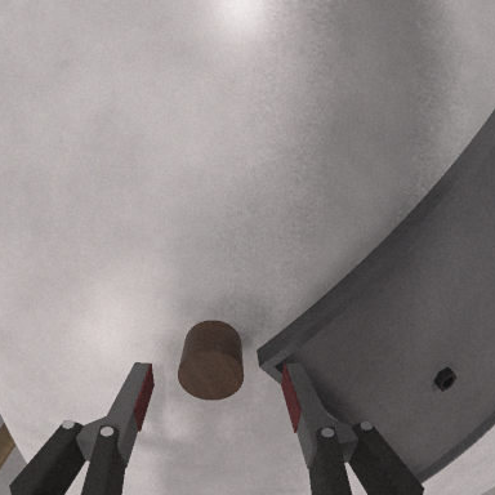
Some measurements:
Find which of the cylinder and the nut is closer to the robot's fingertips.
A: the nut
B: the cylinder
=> B
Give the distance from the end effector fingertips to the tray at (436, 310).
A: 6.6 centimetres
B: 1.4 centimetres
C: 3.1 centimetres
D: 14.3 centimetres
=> D
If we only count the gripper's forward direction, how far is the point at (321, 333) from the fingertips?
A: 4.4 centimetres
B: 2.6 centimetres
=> B
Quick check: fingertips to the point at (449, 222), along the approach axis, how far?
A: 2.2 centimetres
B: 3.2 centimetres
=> A
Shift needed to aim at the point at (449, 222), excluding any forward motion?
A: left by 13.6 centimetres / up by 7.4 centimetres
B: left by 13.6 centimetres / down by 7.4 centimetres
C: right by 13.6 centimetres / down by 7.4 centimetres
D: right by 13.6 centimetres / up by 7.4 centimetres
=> D
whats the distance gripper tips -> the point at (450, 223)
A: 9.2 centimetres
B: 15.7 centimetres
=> B
